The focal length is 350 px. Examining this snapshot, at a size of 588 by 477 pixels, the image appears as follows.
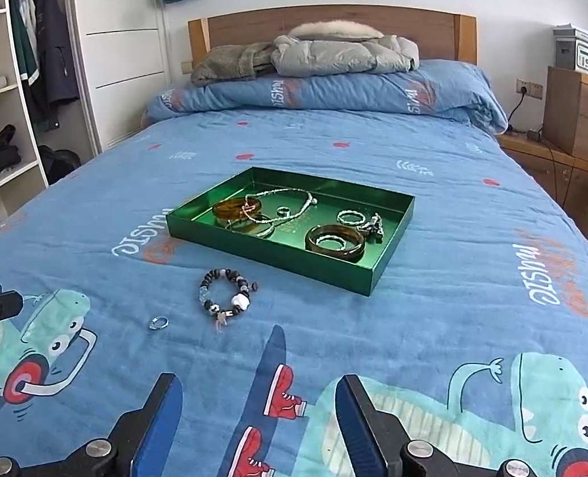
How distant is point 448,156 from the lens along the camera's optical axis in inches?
33.32

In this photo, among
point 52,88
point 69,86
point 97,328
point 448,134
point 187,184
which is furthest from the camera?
point 69,86

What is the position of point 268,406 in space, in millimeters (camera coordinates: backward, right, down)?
(-254, -19, 134)

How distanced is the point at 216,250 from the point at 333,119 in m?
0.871

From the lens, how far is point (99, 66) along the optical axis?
4.604ft

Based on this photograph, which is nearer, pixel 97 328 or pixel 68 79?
pixel 97 328

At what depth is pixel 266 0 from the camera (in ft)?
5.354

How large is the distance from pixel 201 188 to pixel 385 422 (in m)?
0.615

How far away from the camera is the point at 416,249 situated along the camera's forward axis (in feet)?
1.449

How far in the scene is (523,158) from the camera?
1343mm

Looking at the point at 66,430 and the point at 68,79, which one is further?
the point at 68,79

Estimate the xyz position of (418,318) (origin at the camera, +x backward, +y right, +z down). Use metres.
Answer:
(-0.331, 0.127, 0.077)

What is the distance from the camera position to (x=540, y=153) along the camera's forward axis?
51.66 inches

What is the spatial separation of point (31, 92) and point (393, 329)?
1.668 meters

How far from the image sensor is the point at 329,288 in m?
0.376

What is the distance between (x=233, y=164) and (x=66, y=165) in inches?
49.13

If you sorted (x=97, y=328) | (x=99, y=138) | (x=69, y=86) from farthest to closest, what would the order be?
(x=99, y=138), (x=69, y=86), (x=97, y=328)

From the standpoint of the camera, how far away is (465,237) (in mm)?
468

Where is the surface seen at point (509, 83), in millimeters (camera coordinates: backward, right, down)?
(-1523, 1193, -895)

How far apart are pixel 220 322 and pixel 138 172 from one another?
24.40 inches

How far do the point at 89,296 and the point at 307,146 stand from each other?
64.7 centimetres

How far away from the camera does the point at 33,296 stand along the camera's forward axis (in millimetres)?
390

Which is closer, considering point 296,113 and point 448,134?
point 448,134
